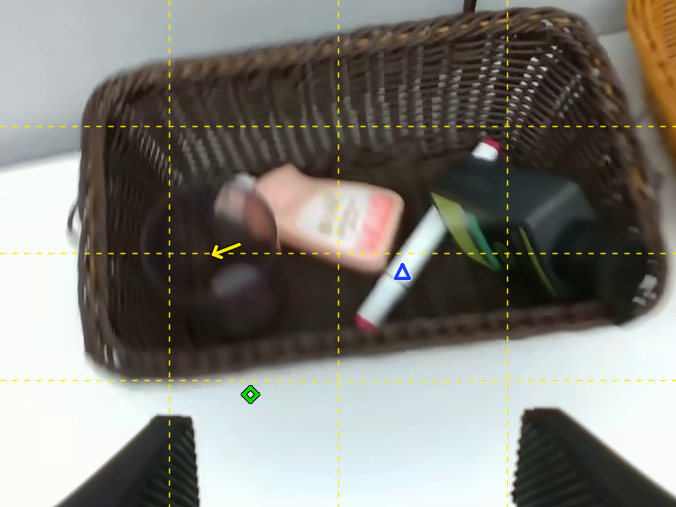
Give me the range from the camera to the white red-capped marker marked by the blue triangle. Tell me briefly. That's 43.1 centimeters.
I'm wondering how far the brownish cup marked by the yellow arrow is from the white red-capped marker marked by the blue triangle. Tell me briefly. It's about 12.6 centimeters.
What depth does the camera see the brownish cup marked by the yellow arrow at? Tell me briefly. Estimated at 45.8 centimeters.
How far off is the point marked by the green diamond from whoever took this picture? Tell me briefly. It's roughly 43.4 centimeters from the lens.
